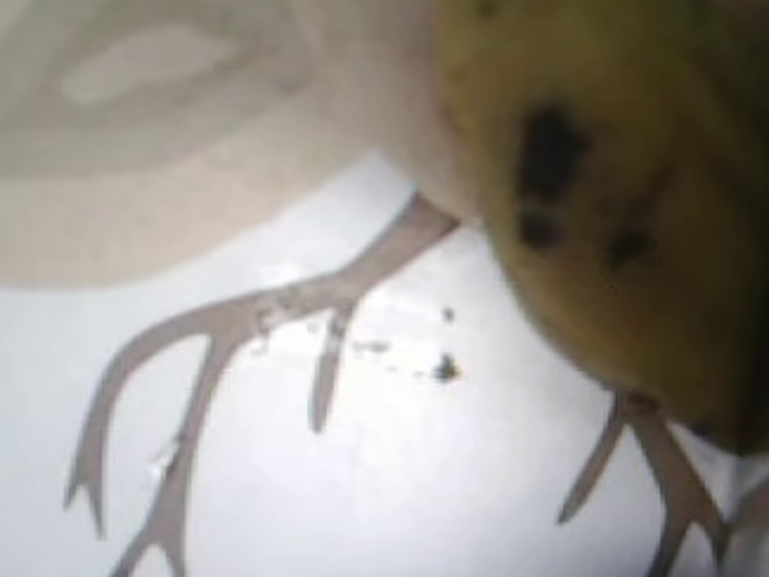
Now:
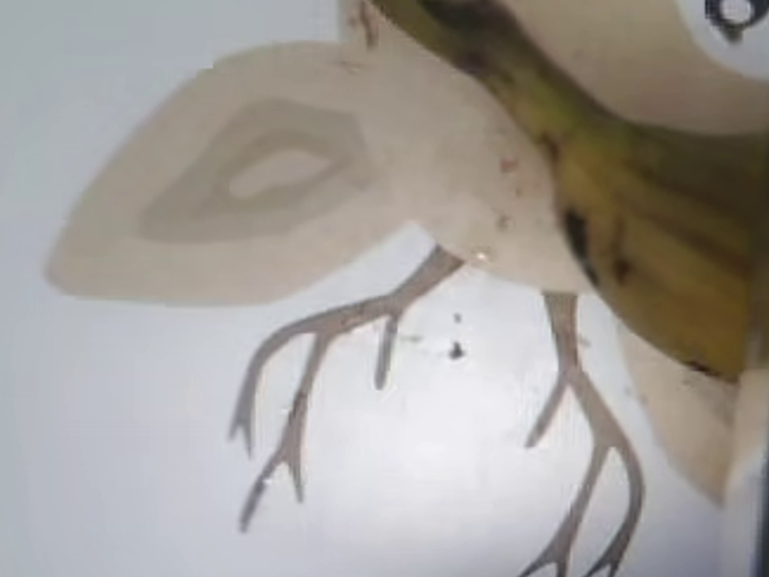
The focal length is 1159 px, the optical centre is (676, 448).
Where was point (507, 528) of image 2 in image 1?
out of view
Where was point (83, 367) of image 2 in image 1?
out of view
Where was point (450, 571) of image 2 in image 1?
out of view
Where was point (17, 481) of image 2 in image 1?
out of view
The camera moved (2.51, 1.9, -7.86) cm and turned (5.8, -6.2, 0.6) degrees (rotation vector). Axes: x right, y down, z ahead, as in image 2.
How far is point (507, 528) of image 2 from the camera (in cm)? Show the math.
Same point in image 1: out of view, so can't triangulate
Depth: about 19.4 cm
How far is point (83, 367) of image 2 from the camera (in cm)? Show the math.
Same point in image 1: out of view, so can't triangulate
Depth: about 19.2 cm
